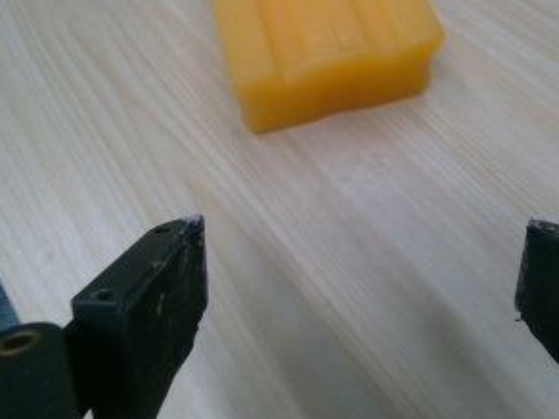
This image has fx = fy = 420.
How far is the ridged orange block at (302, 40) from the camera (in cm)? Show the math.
Actual size ≈ 7.1 cm
Endpoints: (225, 57), (433, 14)
Size in the image = √((433 - 225)² + (57 - 14)²) = 212 px
Distance from the camera = focal length · actual size / size in the image = 420 · 7.1 / 212 = 14.1 cm
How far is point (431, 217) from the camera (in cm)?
14.0
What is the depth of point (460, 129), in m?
0.153
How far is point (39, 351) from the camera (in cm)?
5.8
